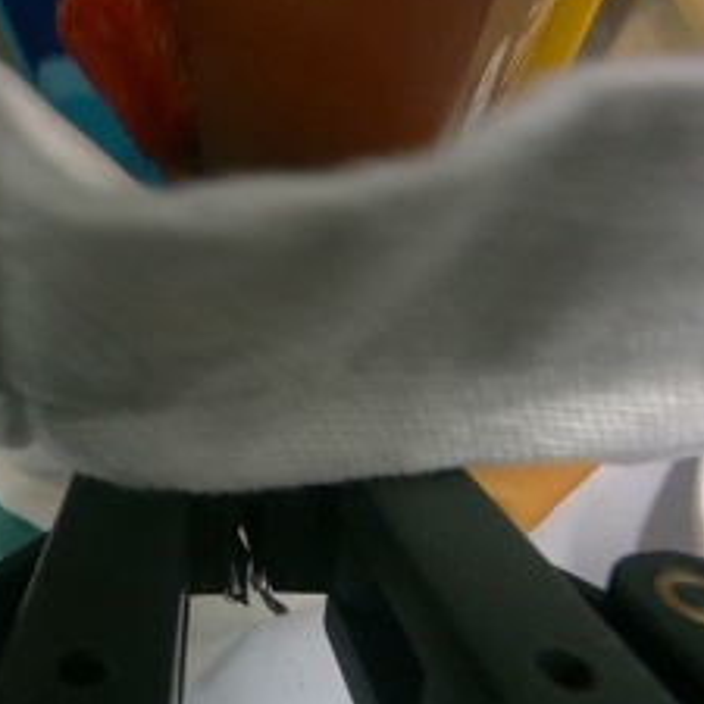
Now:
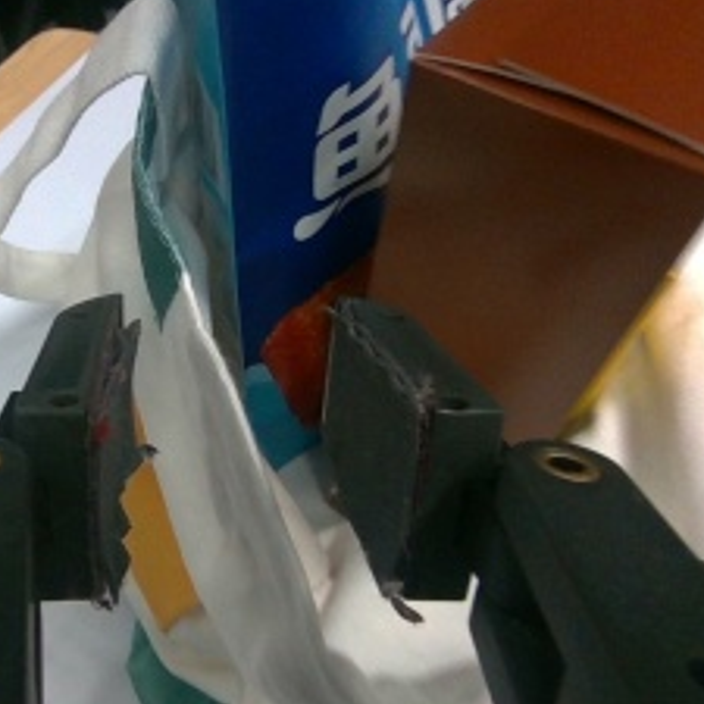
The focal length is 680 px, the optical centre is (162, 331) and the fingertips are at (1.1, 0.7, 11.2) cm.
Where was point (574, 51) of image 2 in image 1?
out of view
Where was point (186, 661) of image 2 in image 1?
[15, 489]
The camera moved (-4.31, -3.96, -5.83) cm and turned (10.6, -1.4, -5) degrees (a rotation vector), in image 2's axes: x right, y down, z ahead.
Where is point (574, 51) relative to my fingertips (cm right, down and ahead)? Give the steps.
In image 1: out of view, so can't triangulate
Depth ≈ 12.8 cm
Right of the camera = (x - centre x) × depth / focal length = (574 - 162) × 12.8 / 680 = 7.8 cm
Down from the camera = (y - centre y) × depth / focal length = (51 - 331) × 12.8 / 680 = -5.3 cm
From the fingertips = (right, down, depth) - fingertips = (7.8, -5.3, 12.8) - (1.1, 0.7, 11.2) = (6.7, -6.0, 1.6) cm
Is that point where the fingertips would close? no
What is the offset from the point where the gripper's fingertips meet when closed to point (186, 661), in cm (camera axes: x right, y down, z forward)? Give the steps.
In image 1: (15, 489)
Lens distortion: small
Corrected for the turn = (15, 489) rotated by (-10.6, 1.4, 5) degrees = (4, 614)
Shift in x = 4 - 186 = -182 px
Pixels from centre = 4 - 162 = -158 px
Depth = (focal length × move right - pixels from centre × move ahead) / shift = (680 × (-4.31) - (-158) × (-5.83)) / (-182) = (-2930.8 - 921.14) / (-182) = -3851.94 / (-182) = 21.2 cm
Right of the camera = (x - centre x) × depth / focal length = (186 - 162) × 21.2 / 680 = 0.7 cm
Down from the camera = (y - centre y) × depth / focal length = (661 - 331) × 21.2 / 680 = 10.3 cm
From the fingertips = (right, down, depth) - fingertips = (0.7, 10.3, 21.2) - (1.1, 0.7, 11.2) = (-0.4, 9.6, 10.0) cm
Is that point where the fingertips would close? no
